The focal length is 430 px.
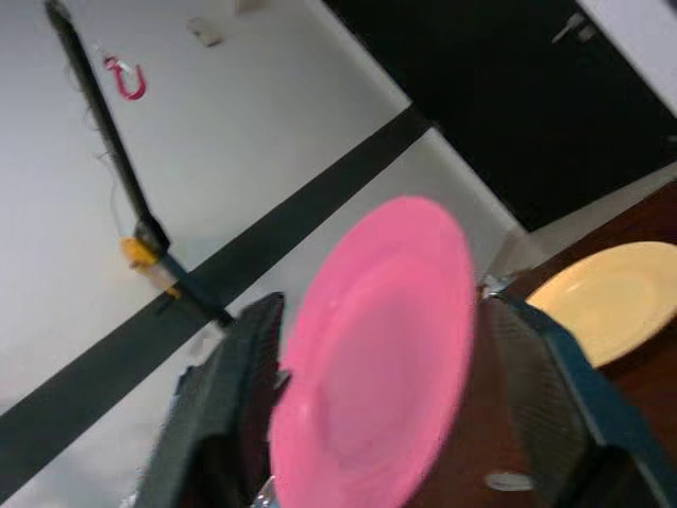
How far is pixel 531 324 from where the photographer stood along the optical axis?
0.086 meters

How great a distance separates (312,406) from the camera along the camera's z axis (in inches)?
11.73

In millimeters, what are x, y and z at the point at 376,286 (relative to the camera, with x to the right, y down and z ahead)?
(25, 29, 300)

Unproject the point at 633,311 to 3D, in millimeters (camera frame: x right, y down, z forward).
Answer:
(285, 66, 413)

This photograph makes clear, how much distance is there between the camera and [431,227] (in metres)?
0.251

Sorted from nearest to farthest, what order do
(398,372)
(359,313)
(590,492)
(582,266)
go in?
(590,492)
(398,372)
(359,313)
(582,266)

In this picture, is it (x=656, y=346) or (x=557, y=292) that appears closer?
(x=656, y=346)

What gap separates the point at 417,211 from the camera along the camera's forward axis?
0.270 metres

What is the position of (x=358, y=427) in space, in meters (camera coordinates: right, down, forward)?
(0.011, 0.108, 0.250)

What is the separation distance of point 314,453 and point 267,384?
0.213 metres

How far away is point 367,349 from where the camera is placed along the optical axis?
281 millimetres

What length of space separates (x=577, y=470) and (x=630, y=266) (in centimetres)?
49.1

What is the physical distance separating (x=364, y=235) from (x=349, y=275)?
34mm

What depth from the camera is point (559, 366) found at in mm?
76

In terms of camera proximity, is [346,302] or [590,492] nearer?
[590,492]

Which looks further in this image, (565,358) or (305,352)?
(305,352)

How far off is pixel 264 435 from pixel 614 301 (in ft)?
1.575

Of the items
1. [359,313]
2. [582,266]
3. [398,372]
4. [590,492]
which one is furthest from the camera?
[582,266]

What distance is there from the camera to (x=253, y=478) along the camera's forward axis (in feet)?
0.245

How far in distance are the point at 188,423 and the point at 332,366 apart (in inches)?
9.65

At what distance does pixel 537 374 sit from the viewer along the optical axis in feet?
0.267

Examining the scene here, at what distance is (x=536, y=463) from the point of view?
0.256 ft

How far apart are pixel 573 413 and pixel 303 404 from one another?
0.260 m
